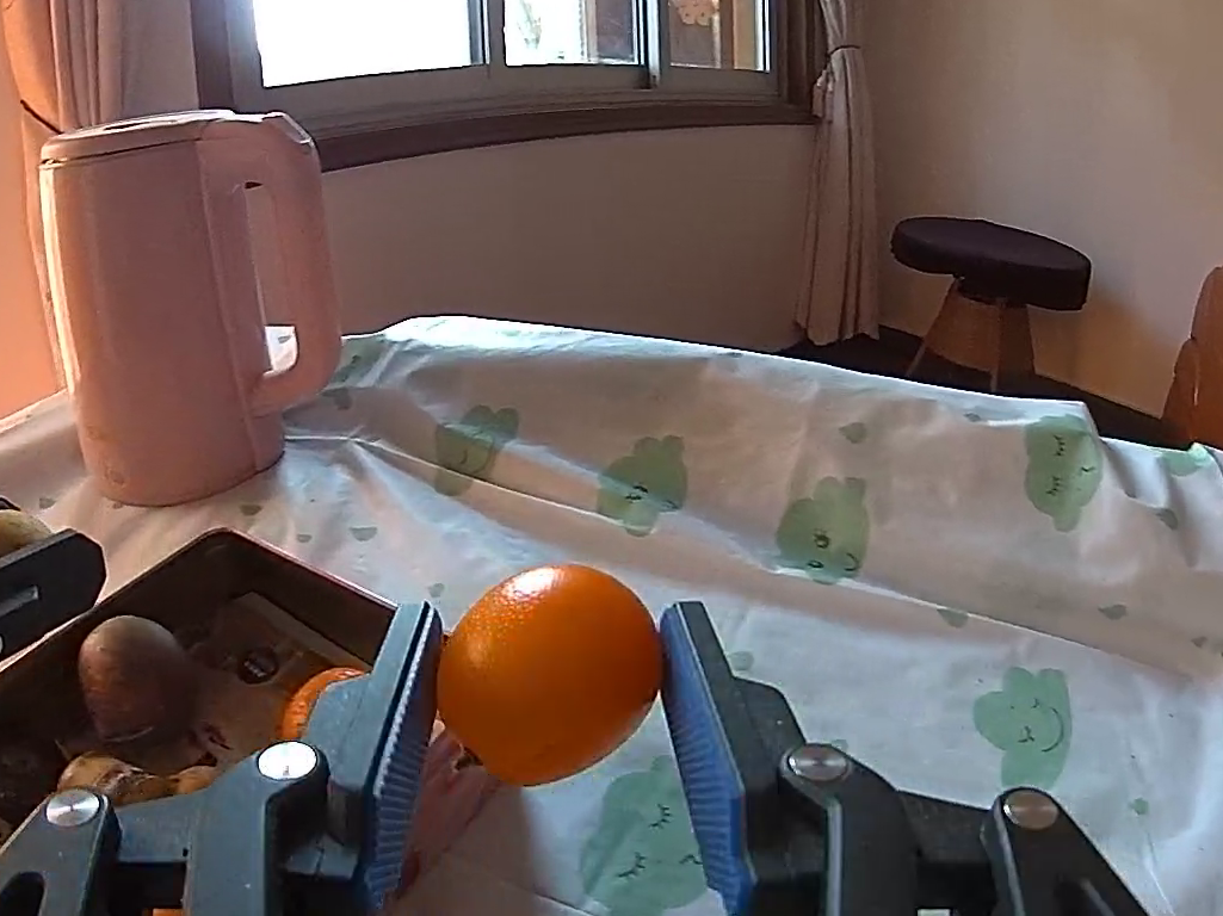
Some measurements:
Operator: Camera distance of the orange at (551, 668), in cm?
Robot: Roughly 10.4 cm.
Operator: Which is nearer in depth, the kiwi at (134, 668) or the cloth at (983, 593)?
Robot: Closer: the kiwi
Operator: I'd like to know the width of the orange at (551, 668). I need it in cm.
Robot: Somewhere near 3.6 cm.
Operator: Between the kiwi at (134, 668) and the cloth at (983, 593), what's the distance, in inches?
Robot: I get 13.5 in.
